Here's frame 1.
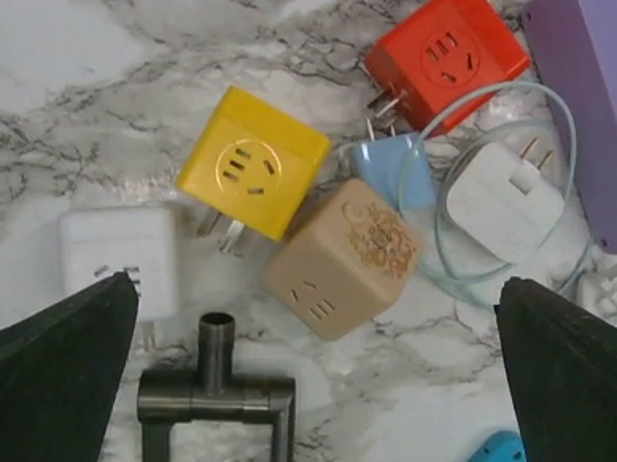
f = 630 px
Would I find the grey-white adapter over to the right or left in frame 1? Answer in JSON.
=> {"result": "right"}
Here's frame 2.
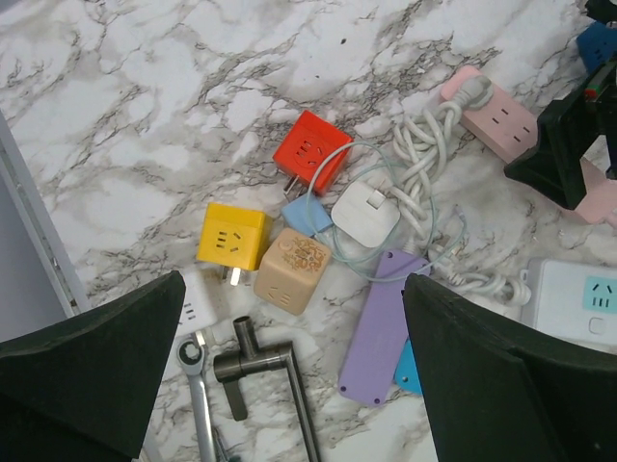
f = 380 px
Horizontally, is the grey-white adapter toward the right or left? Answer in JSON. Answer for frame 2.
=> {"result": "right"}
